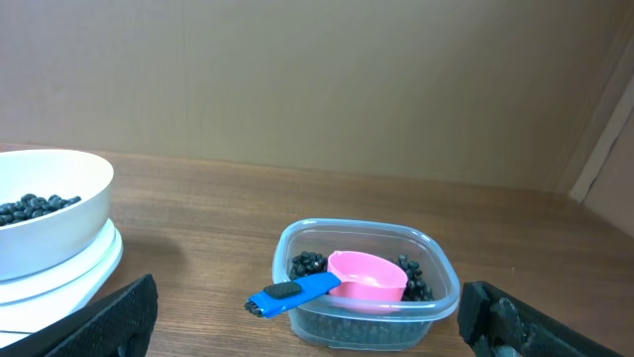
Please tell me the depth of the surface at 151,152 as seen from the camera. approx. 63.0 centimetres
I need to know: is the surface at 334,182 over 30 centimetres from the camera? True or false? true
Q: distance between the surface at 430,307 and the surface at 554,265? approx. 30.4 centimetres
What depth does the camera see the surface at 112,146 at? approx. 62.6 centimetres
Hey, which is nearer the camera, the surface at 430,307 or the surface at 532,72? the surface at 430,307
